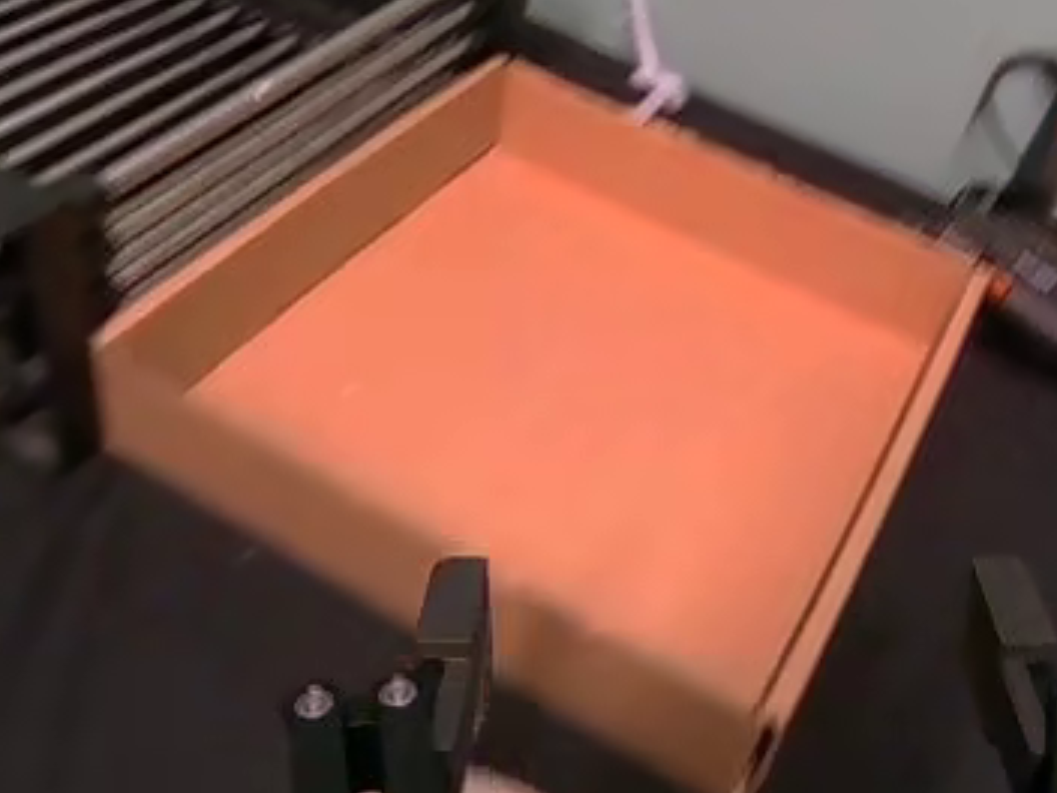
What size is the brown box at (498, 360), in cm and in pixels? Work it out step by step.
Actual size ≈ 19.9 cm
Endpoints: (242, 232), (870, 546)
Size in the image = √((870 − 242)² + (546 − 232)²) = 702 px
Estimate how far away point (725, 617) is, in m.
0.319
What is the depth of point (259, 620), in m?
0.293
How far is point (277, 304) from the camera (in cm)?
37.1
